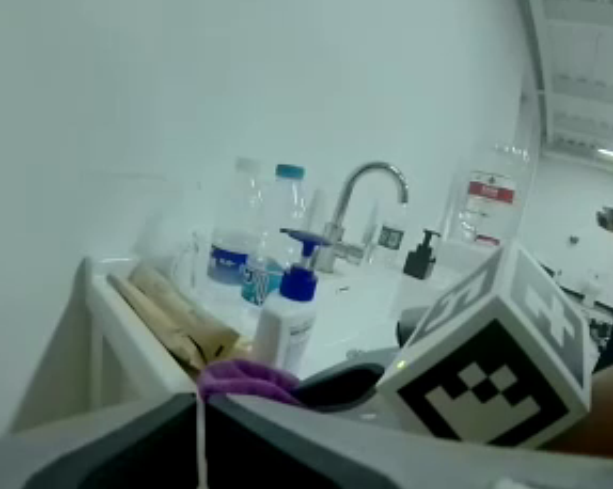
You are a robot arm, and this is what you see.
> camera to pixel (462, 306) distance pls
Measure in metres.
0.149 m
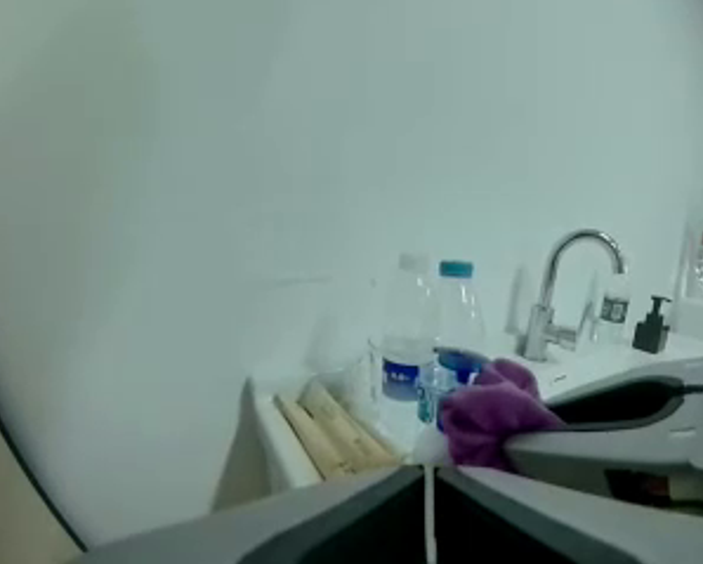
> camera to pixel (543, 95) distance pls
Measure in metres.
0.599 m
